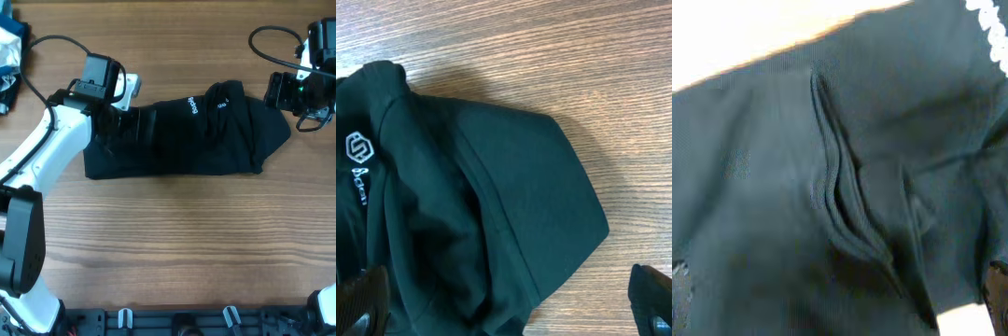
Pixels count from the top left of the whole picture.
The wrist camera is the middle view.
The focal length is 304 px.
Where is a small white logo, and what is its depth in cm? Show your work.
Pixel: (360, 147)
Edges: (351, 133), (365, 161)
Size in the image = sqrt((365 - 351)**2 + (161 - 133)**2) = 31 px
True size ~ 1.9 cm
Distance from the camera = focal length * true size / size in the image = 304 * 1.9 / 31 = 18.6 cm
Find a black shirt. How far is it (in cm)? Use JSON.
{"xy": [453, 205], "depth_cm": 19.0}
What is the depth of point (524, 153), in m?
0.199
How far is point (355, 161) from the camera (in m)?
0.187
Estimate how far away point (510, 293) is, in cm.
20.2
